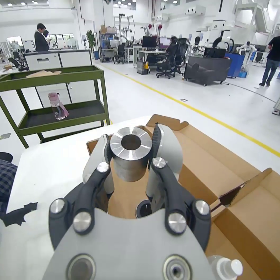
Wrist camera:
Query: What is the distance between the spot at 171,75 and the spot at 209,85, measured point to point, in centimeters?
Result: ~113.3 centimeters
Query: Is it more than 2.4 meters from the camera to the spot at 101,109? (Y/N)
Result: N
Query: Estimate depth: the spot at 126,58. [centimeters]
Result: Somewhere near 480.6 centimeters.
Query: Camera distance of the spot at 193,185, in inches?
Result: The camera is 12.4 inches from the spot at 193,185.
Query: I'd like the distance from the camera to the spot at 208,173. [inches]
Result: Roughly 12.6 inches.
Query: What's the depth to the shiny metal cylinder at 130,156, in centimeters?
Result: Approximately 10.6 centimeters.
